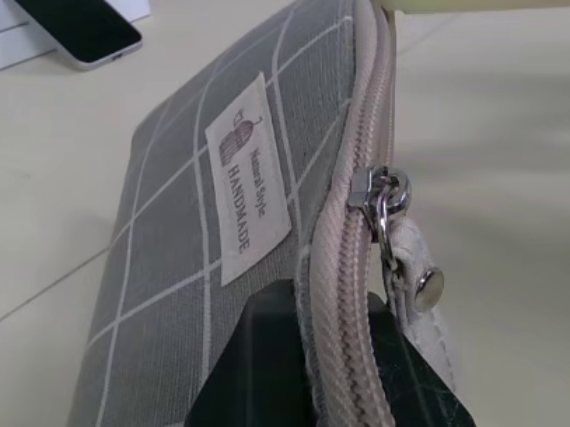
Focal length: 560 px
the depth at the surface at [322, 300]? Its depth is about 70 millimetres.
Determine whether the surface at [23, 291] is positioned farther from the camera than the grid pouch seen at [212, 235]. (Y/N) Y
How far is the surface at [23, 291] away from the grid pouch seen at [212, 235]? Approximately 131 millimetres.
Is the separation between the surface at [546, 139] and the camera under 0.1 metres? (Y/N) N
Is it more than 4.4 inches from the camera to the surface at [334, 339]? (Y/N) N
